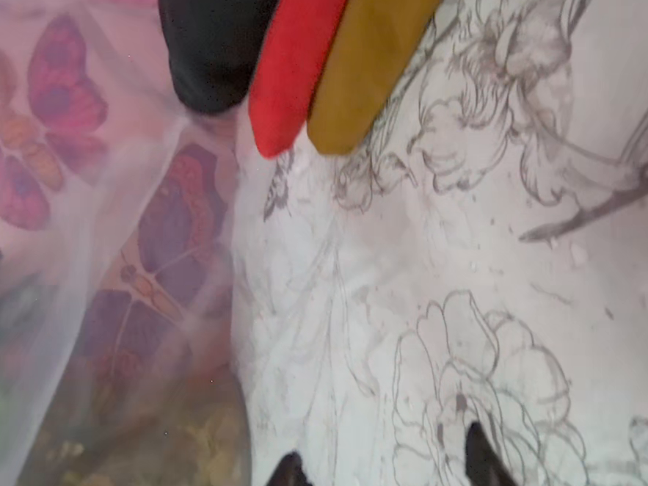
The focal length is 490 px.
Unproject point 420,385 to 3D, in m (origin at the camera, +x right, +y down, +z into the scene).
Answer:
(0.043, 0.056, 0.213)

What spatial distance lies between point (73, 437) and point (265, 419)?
14.1cm

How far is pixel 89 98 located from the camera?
0.552 m

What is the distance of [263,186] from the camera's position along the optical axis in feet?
1.425

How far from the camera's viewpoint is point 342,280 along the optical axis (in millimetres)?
286

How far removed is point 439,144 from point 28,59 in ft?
1.624

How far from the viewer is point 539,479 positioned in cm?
15.4

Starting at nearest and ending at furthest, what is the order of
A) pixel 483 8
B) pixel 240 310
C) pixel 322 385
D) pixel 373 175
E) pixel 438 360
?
pixel 483 8, pixel 438 360, pixel 373 175, pixel 322 385, pixel 240 310

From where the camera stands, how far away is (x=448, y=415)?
0.642 ft

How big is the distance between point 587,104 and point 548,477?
107 mm

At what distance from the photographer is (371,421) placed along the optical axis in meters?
0.250

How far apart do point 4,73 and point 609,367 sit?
1.928 ft

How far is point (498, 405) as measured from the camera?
0.559 ft

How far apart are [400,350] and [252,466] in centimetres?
25.2

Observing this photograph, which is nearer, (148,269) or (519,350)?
(519,350)

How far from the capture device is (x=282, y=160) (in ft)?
1.287

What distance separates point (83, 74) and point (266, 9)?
40.7 cm

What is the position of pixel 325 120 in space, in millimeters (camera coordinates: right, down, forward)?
(2, -58, 247)

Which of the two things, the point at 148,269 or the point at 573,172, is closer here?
the point at 573,172

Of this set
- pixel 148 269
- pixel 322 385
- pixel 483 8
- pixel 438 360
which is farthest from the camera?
pixel 148 269

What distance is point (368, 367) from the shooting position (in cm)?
25.5

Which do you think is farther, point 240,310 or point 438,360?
point 240,310

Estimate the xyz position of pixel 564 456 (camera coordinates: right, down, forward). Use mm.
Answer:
(73, 59, 145)
